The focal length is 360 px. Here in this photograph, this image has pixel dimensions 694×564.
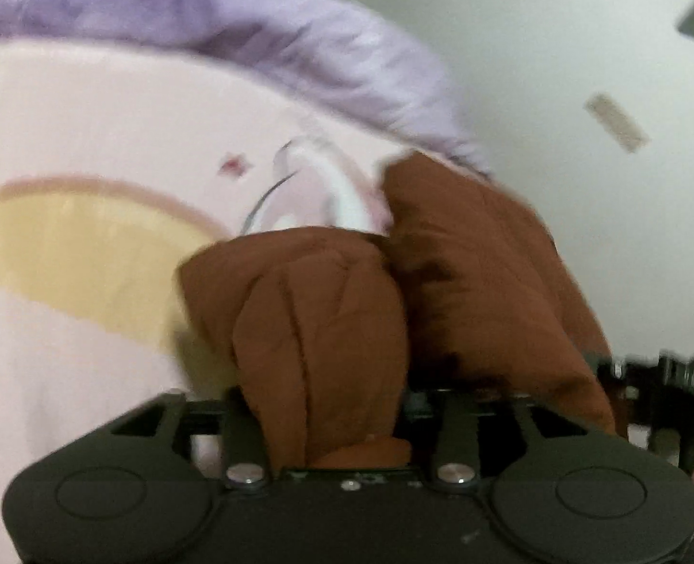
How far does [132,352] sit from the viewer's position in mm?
138

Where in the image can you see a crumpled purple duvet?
(248, 33)

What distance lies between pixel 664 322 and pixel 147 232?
1297 mm

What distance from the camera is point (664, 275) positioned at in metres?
0.81

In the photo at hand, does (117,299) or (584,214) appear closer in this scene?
(117,299)

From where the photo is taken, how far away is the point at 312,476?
0.196 ft

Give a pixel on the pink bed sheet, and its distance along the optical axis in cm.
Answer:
(80, 139), 17.5 cm

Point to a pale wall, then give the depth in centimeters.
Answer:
(583, 43), 91.1 centimeters

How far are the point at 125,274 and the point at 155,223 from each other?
0.04 meters

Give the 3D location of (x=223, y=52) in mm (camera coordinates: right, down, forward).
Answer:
(-144, -265, 338)

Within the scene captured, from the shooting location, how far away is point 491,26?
1.19 m

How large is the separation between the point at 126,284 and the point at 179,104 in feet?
0.61

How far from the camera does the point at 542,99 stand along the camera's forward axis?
107.8 centimetres

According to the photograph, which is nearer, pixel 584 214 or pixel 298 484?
pixel 298 484

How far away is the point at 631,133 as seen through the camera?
84.9 cm

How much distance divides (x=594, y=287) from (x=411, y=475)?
1239 mm

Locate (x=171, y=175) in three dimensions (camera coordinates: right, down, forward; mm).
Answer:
(-116, -71, 212)

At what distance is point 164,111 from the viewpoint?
9.48 inches

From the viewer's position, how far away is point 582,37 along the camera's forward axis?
0.91 metres

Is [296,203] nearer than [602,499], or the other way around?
[602,499]

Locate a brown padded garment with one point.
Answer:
[324, 316]
